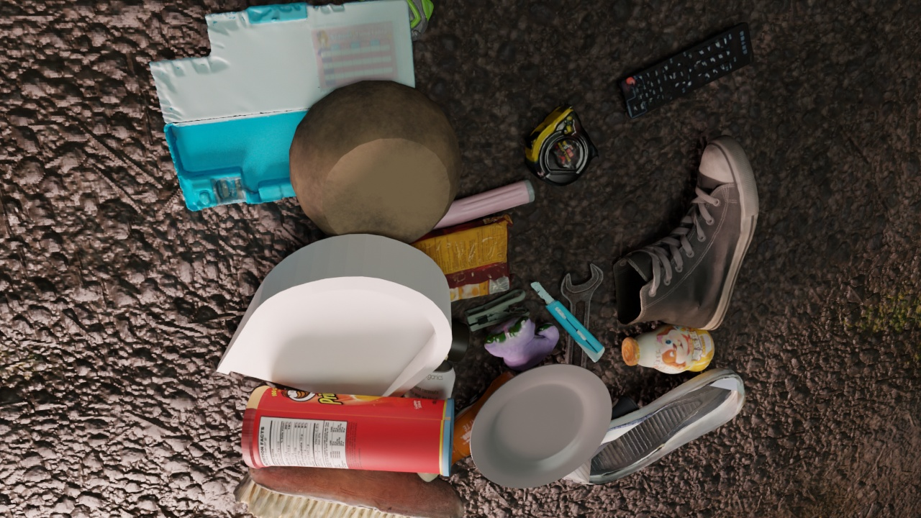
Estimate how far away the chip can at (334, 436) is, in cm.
70.9
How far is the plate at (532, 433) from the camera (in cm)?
77.8
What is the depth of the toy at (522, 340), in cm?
77.2
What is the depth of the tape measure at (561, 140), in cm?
70.0
